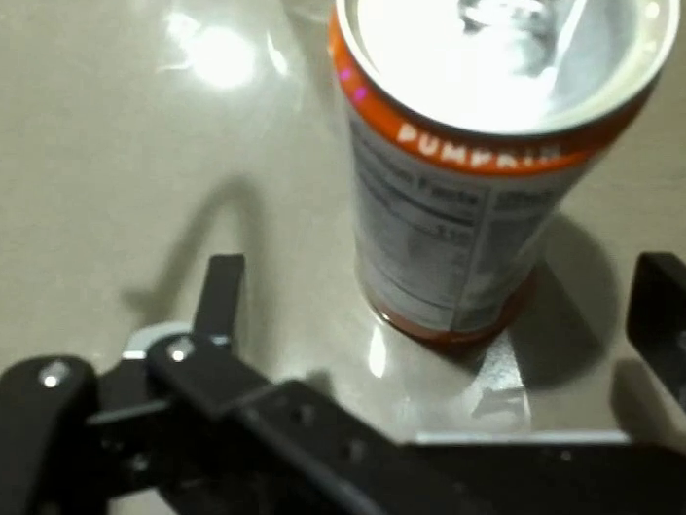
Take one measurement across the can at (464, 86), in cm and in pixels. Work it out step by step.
Real size ≈ 5.1 cm
Endpoints: (335, 1), (591, 169)
Apparent size = sqrt((591 - 335)^2 + (169 - 1)^2) = 306 px
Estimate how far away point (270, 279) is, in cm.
24.0
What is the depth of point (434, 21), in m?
0.120
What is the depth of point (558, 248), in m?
0.234
